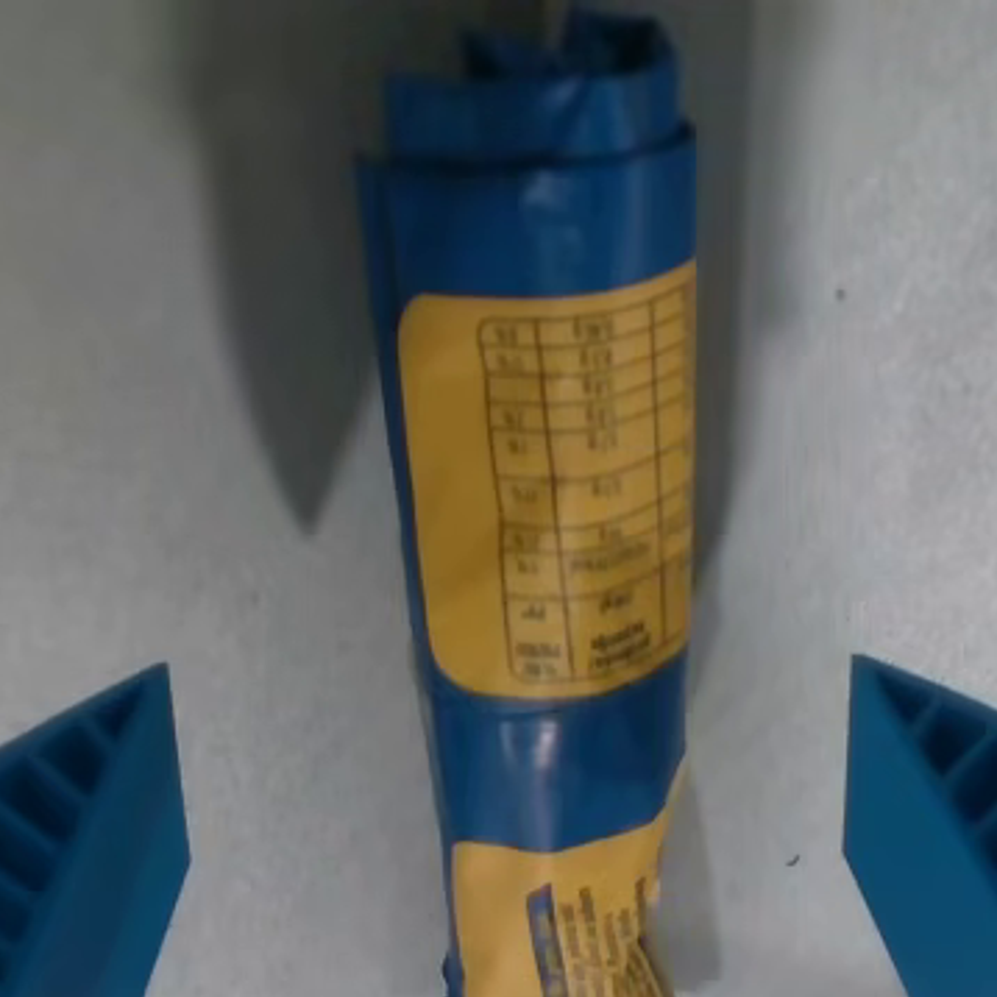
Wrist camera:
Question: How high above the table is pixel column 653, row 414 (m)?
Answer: It's 0.031 metres up.

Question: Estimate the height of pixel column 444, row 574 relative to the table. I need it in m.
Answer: Its height is 0.028 metres.

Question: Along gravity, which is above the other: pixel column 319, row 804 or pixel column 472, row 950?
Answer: It's pixel column 472, row 950.

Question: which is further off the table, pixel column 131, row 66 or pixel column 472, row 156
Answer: Pixel column 472, row 156 is higher.

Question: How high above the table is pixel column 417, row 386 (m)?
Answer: Its height is 0.025 metres.

